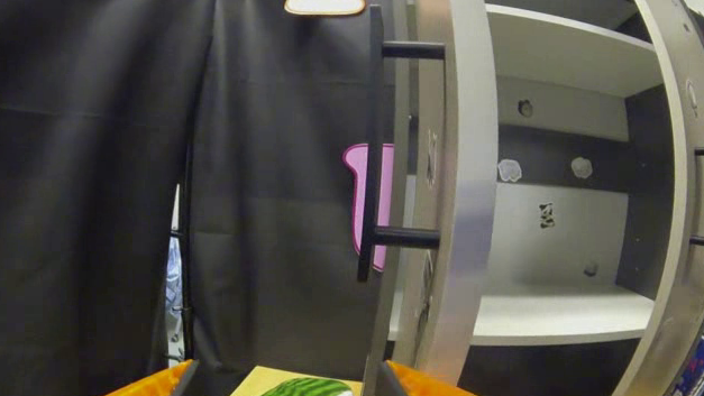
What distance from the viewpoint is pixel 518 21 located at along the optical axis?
39.5 cm

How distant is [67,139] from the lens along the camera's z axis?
36.9 centimetres

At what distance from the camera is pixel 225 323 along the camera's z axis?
65.5 cm

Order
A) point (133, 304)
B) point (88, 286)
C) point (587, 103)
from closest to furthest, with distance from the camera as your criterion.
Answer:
point (88, 286), point (133, 304), point (587, 103)

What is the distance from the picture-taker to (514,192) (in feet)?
2.003

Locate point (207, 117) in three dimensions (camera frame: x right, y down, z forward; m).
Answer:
(-0.278, -0.183, 0.644)

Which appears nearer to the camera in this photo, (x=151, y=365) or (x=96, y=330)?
(x=96, y=330)

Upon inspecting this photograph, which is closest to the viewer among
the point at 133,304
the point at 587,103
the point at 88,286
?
the point at 88,286

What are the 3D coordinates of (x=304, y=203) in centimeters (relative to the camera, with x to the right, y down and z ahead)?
(-9.0, 1.2, 68.1)

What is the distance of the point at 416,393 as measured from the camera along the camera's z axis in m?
0.111

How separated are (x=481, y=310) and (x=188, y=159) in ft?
1.904

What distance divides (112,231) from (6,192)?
0.194 m

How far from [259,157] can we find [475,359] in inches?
23.78

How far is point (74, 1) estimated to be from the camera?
334 millimetres

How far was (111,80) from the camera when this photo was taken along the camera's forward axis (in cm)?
42.8

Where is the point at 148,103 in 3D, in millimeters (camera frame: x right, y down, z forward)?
(-331, -185, 509)

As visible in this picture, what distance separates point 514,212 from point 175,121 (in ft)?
2.092

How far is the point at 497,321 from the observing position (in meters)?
0.395

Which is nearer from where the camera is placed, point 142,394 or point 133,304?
point 142,394

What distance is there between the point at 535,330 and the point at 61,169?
0.645 meters

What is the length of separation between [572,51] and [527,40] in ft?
0.273

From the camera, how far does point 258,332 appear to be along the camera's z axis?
69.4 centimetres

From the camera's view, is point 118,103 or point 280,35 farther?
point 280,35
